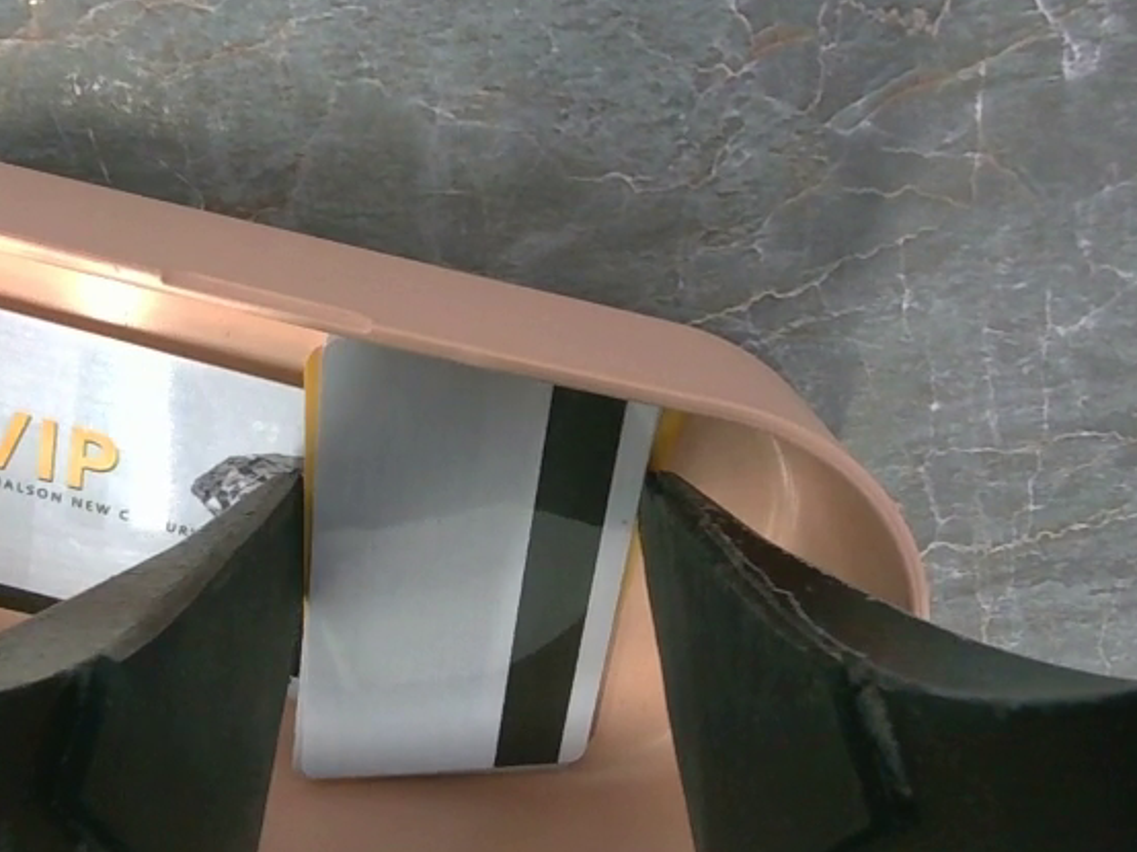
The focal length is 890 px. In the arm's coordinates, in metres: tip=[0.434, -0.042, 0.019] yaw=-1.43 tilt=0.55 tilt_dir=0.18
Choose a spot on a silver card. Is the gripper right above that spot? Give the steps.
Silver card: at (54, 444)
Going straight down, the gripper lands at: (472, 490)
Offset right in the image ~ -0.072 m
Offset up in the image ~ 0.006 m
Image right, in the arm's axes = (cos(yaw), sin(yaw)) = (cos(-1.43), sin(-1.43)) = (0.140, -0.990)
Image up, in the arm's axes = (-sin(yaw), cos(yaw)) = (0.990, 0.140)
Move = offset right * image right + offset up * image up = -0.072 * (0.140, -0.990) + 0.006 * (0.990, 0.140) = (-0.004, 0.072) m
Goal = tip + move = (0.434, -0.042) + (-0.004, 0.072) = (0.430, 0.030) m
Length of the move = sqrt((-0.004)**2 + 0.072**2) = 0.072 m
Lined up (within 0.02 m)? 0.072 >= 0.02, so no
